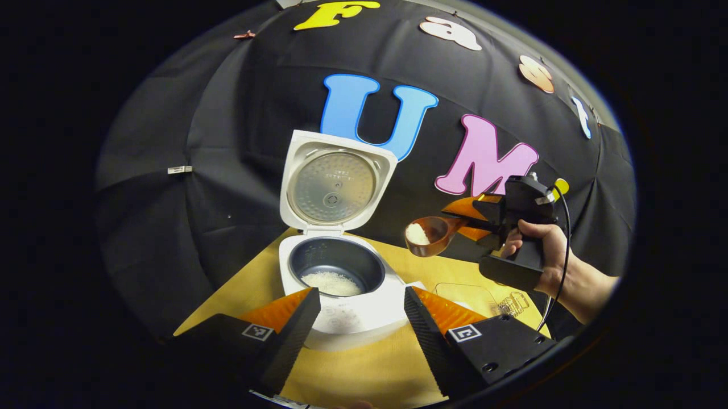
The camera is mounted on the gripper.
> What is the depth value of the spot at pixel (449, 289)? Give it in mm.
472
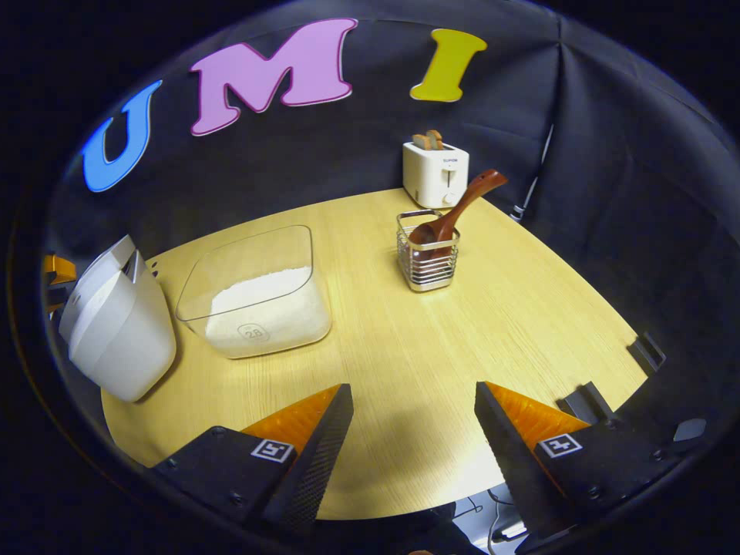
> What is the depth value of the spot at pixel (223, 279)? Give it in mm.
378
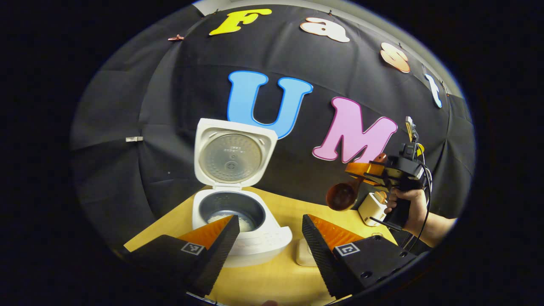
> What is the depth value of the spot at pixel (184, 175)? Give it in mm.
697
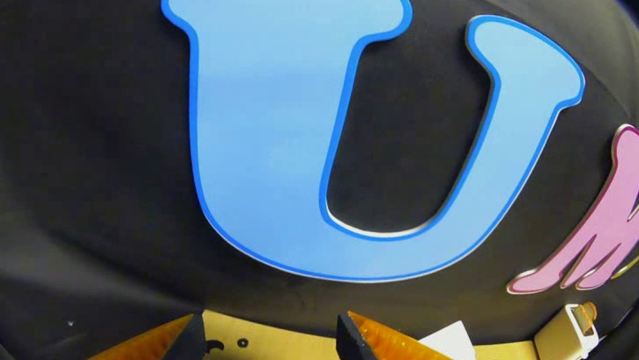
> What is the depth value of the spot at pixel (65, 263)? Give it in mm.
310
